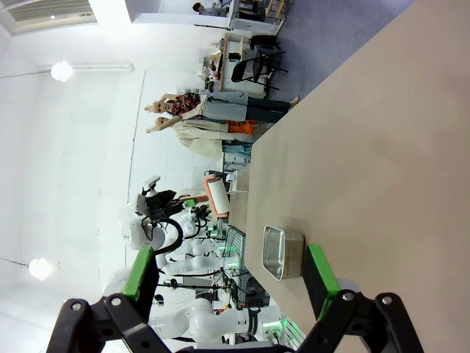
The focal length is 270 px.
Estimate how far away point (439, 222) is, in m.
0.25
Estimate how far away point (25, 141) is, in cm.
353.6
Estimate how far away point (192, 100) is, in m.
3.45
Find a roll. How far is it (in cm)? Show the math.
Pixel: (216, 184)
Edges: (214, 179), (224, 212)
Size in pixels = √((224 − 214)² + (212 − 179)²) = 34 px
Real size ≈ 10.3 cm
Distance from the camera = focal length × real size / size in pixels = 270 × 10.3 / 34 = 81.8 cm
